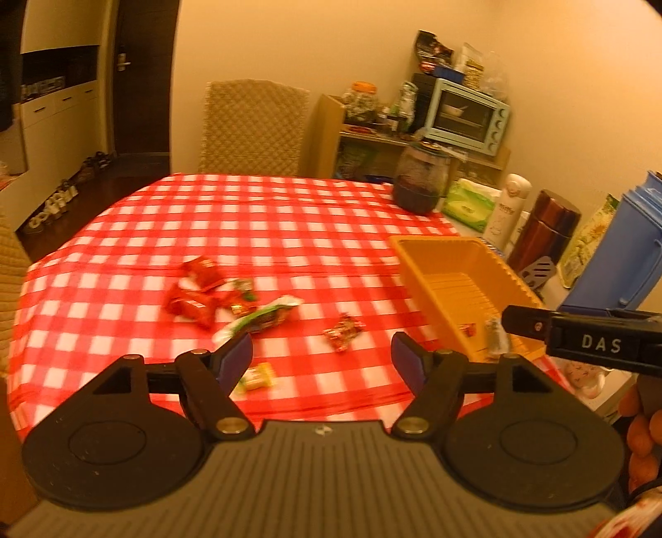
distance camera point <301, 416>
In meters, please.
about 0.287 m

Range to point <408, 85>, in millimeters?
about 1266 mm

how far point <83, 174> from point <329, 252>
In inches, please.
about 106.3 in

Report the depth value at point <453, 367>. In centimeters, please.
about 8.7 cm

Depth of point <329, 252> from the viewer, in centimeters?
about 53.2 cm

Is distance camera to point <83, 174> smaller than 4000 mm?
yes

